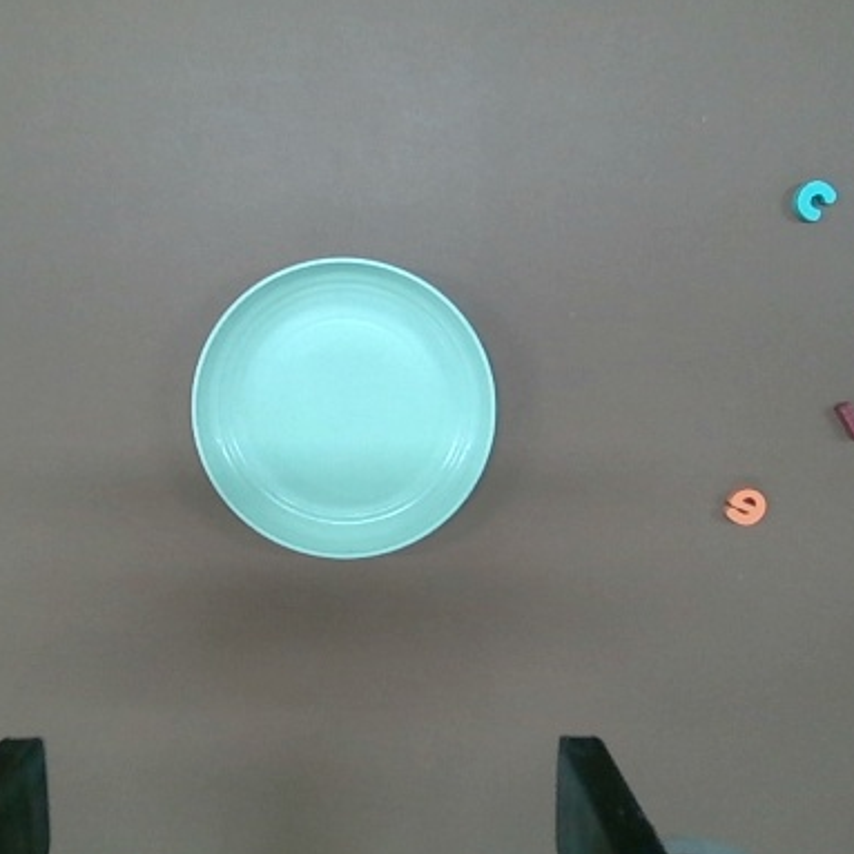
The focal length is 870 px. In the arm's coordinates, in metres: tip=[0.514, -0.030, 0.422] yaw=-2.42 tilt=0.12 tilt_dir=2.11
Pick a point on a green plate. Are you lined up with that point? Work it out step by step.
Green plate: at (344, 391)
Going straight down, the gripper lands at: (357, 390)
Error right in the image ~ -0.010 m
Error up in the image ~ -0.001 m
Image right, in the arm's axes = (cos(yaw), sin(yaw)) = (cos(-2.42), sin(-2.42)) = (-0.751, -0.661)
Image up, in the arm's axes = (-sin(yaw), cos(yaw)) = (0.661, -0.751)
Move = error right * image right + error up * image up = -0.010 * (-0.751, -0.661) + (-0.001) * (0.661, -0.751) = (0.007, 0.007) m
Target = tip + move = (0.514, -0.030) + (0.007, 0.007) = (0.521, -0.023) m
Distance to move = sqrt(0.007**2 + 0.007**2) = 0.010 m
Lined up (within 0.02 m)? 0.010 < 0.02, so yes
